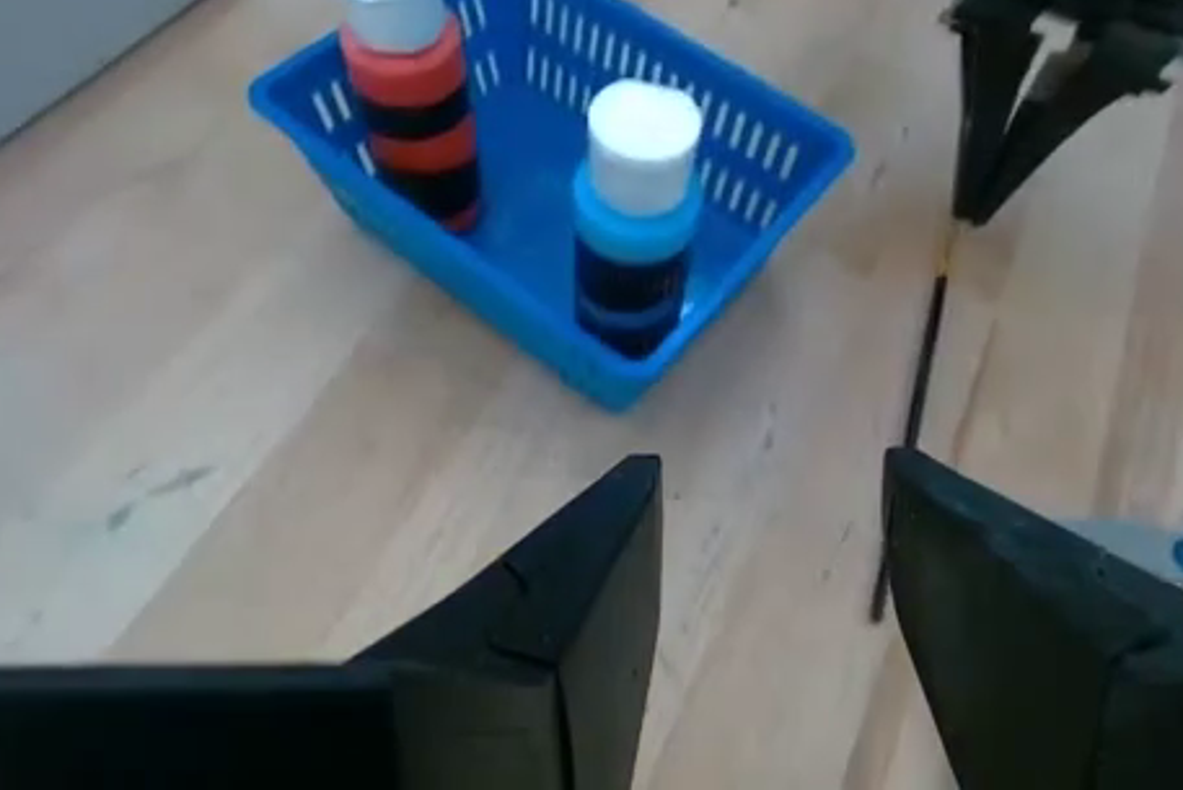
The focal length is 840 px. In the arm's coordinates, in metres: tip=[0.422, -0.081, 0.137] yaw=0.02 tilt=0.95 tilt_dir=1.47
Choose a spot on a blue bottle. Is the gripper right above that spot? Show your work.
Blue bottle: pixel (640, 198)
Spot straight below the gripper: (642, 690)
Error right in the image ≈ -0.014 m
Error up in the image ≈ 0.093 m
Image right, in the arm's axes = (cos(yaw), sin(yaw)) = (cos(0.02), sin(0.02)) = (1.000, 0.020)
Image up, in the arm's axes = (-sin(yaw), cos(yaw)) = (-0.020, 1.000)
Move = error right × image right + error up × image up = -0.014 × (1.000, 0.020) + 0.093 × (-0.020, 1.000) = (-0.016, 0.093) m
Goal = tip + move = (0.422, -0.081) + (-0.016, 0.093) = (0.406, 0.012) m
Distance to move = √((-0.016)² + 0.093²) = 0.094 m
Lined up (within 0.02 m)? 0.094 ≥ 0.02, so no
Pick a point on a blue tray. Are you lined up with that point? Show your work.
Blue tray: pixel (560, 37)
Spot straight below the gripper: (642, 690)
Error right in the image ≈ -0.042 m
Error up in the image ≈ 0.214 m
Image right, in the arm's axes = (cos(yaw), sin(yaw)) = (cos(0.02), sin(0.02)) = (1.000, 0.020)
Image up, in the arm's axes = (-sin(yaw), cos(yaw)) = (-0.020, 1.000)
Move = error right × image right + error up × image up = -0.042 × (1.000, 0.020) + 0.214 × (-0.020, 1.000) = (-0.046, 0.213) m
Goal = tip + move = (0.422, -0.081) + (-0.046, 0.213) = (0.376, 0.132) m
Distance to move = √((-0.046)² + 0.213²) = 0.218 m
Lined up (within 0.02 m)? 0.218 ≥ 0.02, so no
